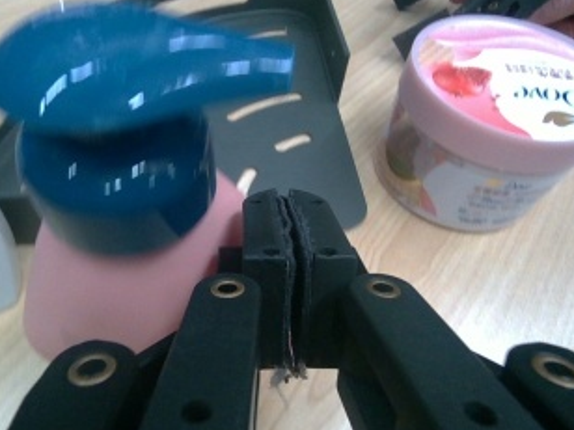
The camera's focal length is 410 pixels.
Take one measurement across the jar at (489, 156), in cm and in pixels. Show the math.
True size ≈ 11.3 cm
Endpoints: (461, 229), (540, 26)
Apparent size = sqrt((540 - 461)^2 + (229 - 26)^2) = 218 px
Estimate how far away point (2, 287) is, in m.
0.179
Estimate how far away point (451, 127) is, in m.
0.177
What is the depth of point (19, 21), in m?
0.333
